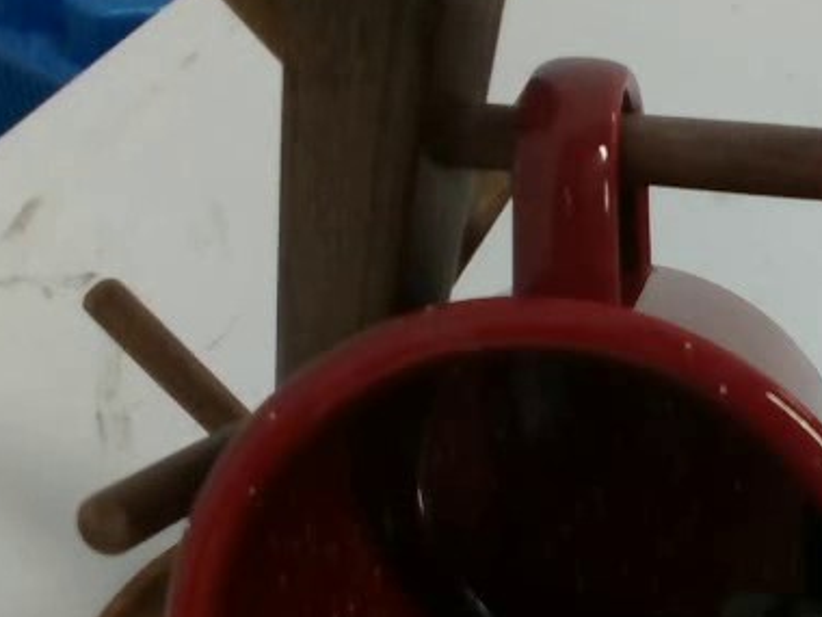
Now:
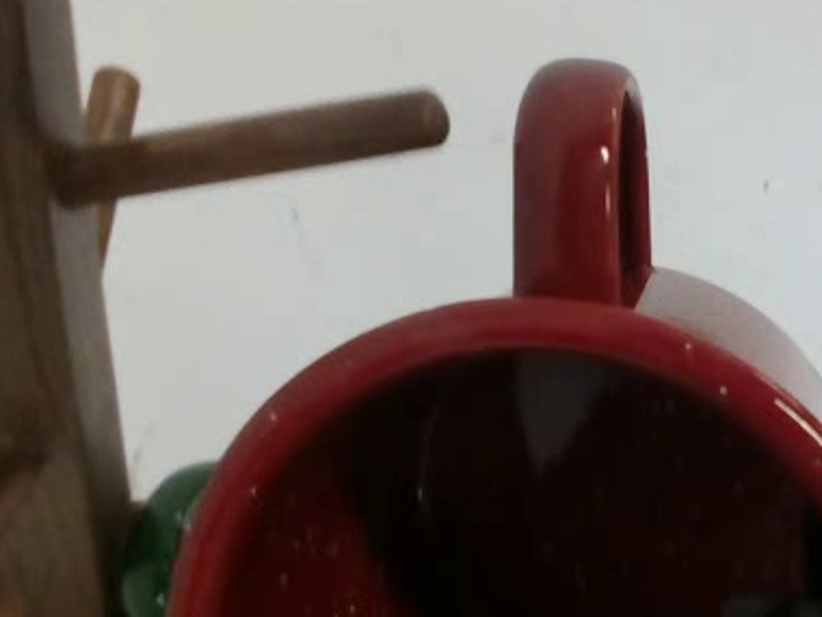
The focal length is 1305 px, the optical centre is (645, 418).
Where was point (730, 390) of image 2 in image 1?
moved
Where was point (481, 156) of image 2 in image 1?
[703, 219]
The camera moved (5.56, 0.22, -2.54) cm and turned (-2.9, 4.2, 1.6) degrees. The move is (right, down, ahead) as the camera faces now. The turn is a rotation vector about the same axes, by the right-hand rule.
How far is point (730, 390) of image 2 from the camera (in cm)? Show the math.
Match in image 1: it moved, so can't triangulate
Depth ≈ 15.4 cm
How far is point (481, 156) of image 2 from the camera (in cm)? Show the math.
Match in image 1: (703, 219)
Lens distortion: small
Corrected for the turn = (703, 219) rotated by (2.9, -4.2, -1.6) degrees = (601, 151)
Shift in x = 601 − 481 = 120 px
Pixels from centre = 601 − 645 = -44 px
Depth = (focal length × move right − pixels from centre × move ahead) ÷ shift = (1305 × 5.56 − (-44) × (-2.54)) ÷ 120 = (7255.8 − 111.76) ÷ 120 = 7144.04 ÷ 120 = 59.5 cm
